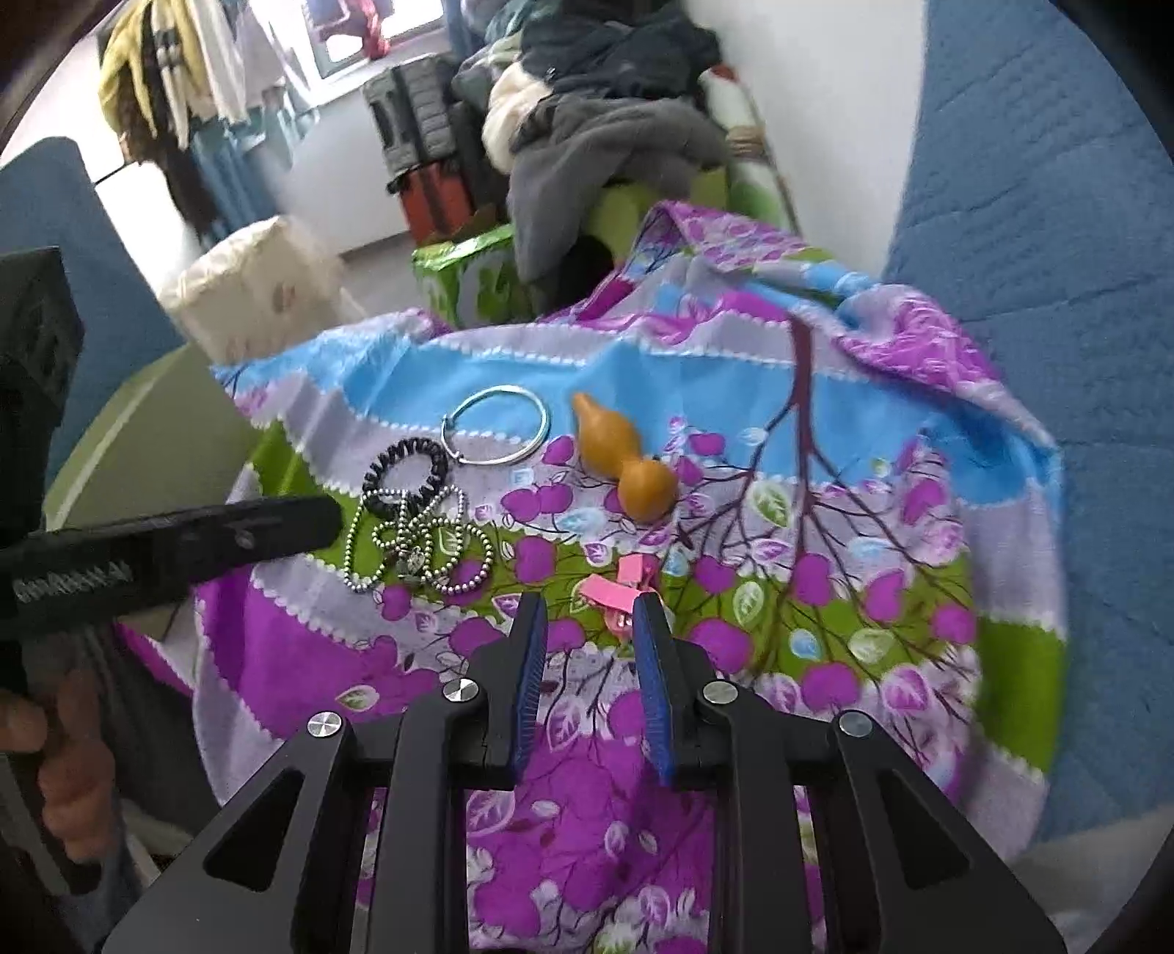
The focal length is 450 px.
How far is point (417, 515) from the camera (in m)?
0.218
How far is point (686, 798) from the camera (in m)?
0.125
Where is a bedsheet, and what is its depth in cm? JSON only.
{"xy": [858, 541], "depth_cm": 17.6}
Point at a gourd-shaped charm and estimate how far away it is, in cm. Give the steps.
Location: (609, 442)
Edges: (597, 474), (638, 438)
Apparent size = √((638 - 597)² + (474 - 438)²) = 55 px
Actual size ≈ 2.6 cm
Distance from the camera = focal length × actual size / apparent size = 450 × 2.6 / 55 = 21.3 cm
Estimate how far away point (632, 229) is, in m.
0.491
